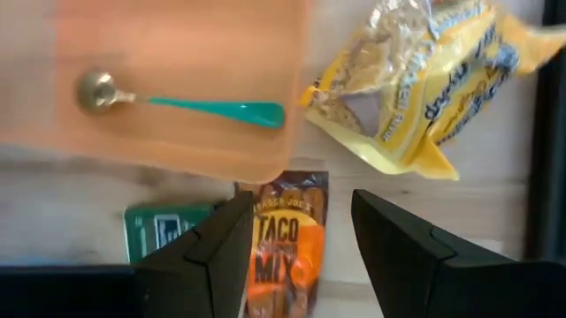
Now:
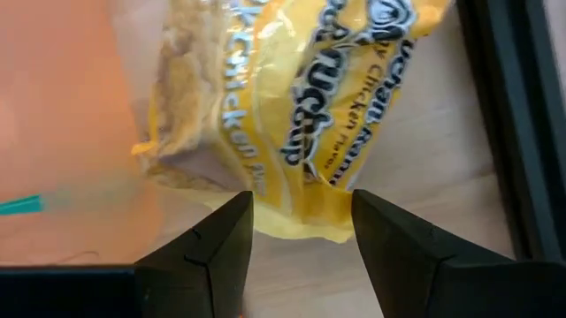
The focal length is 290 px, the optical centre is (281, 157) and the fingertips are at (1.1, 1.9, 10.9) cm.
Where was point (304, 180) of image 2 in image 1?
[424, 134]
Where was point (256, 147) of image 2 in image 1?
[408, 103]
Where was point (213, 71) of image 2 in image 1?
[400, 57]
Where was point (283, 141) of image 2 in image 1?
[430, 102]
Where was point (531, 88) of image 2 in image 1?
out of view
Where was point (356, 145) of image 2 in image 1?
[460, 124]
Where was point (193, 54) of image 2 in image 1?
[387, 44]
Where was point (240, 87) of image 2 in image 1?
[418, 68]
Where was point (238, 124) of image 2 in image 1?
[410, 86]
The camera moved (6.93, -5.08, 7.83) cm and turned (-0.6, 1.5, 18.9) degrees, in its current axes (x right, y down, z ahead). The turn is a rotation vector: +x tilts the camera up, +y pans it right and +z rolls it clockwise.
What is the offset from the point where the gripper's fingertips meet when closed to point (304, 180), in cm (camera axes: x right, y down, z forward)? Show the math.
Match in image 1: (424, 134)
Lens distortion: small
With the camera's turn undone = (424, 134) rotated by (0.6, -1.5, -18.9) degrees = (400, 88)
Disparity in x = 400 - 304 = 96 px
Pixels from centre = 400 - 281 = 119 px
Depth = (focal length * move right - pixels from centre * move ahead) / disparity = (290 * 6.93 - 119 * 7.83) / 96 = (2009.7 - 931.77) / 96 = 1077.93 / 96 = 11.2 cm
Right of the camera = (x - centre x) * depth / focal length = (304 - 281) * 11.2 / 290 = 0.9 cm
Down from the camera = (y - centre y) * depth / focal length = (180 - 157) * 11.2 / 290 = 0.9 cm
From the fingertips = (right, down, depth) - fingertips = (0.9, 0.9, 11.2) - (1.1, 1.9, 10.9) = (-0.2, -1.0, 0.3) cm
Between the fingers? maybe
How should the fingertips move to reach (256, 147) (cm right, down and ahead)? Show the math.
Match in image 1: (408, 103)
Lens distortion: small
With the camera's turn undone = (408, 103) rotated by (0.6, -1.5, -18.9) degrees = (375, 64)
Disparity in x = 375 - 256 = 119 px
Pixels from centre = 375 - 281 = 94 px
Depth = (focal length * move right - pixels from centre * move ahead) / disparity = (290 * 6.93 - 94 * 7.83) / 119 = (2009.7 - 736.02) / 119 = 1273.68 / 119 = 10.7 cm
Right of the camera = (x - centre x) * depth / focal length = (256 - 281) * 10.7 / 290 = -0.9 cm
Down from the camera = (y - centre y) * depth / focal length = (147 - 157) * 10.7 / 290 = -0.4 cm
From the fingertips = (right, down, depth) - fingertips = (-0.9, -0.4, 10.7) - (1.1, 1.9, 10.9) = (-2.0, -2.3, -0.2) cm
Between the fingers? no
